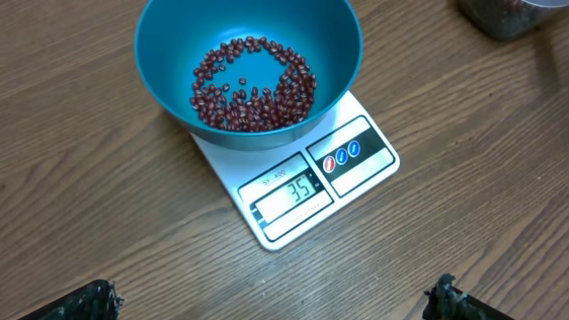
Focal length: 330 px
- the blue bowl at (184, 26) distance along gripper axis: 24cm
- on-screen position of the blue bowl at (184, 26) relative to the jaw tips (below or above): Above
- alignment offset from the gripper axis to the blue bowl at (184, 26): 8cm left, then 7cm up
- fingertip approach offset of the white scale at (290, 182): 19cm
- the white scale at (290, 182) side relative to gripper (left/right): Right
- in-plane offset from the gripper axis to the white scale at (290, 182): 1cm right, then 6cm down
